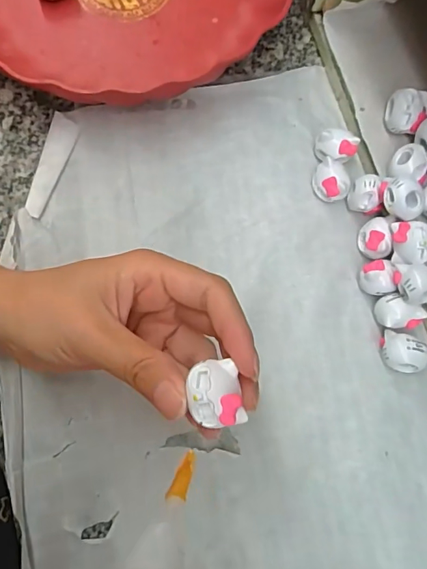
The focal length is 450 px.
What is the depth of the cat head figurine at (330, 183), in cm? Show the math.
Edge pixels: (329, 158), (329, 202)
True size ≈ 2.7 cm
Size in the image = 202 - 158 = 44 px
Depth = focal length * true size / size in the image = 450 * 2.7 / 44 = 27.6 cm
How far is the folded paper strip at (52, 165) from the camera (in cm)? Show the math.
Edge pixels: (68, 117), (36, 218)
True size ≈ 6.6 cm
Size in the image = sqrt((68 - 36)^2 + (218 - 117)^2) = 106 px
Depth = focal length * true size / size in the image = 450 * 6.6 / 106 = 28.0 cm
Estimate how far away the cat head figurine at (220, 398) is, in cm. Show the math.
Edge pixels: (216, 359), (216, 428)
True size ≈ 2.6 cm
Size in the image = 428 - 359 = 69 px
Depth = focal length * true size / size in the image = 450 * 2.6 / 69 = 17.0 cm
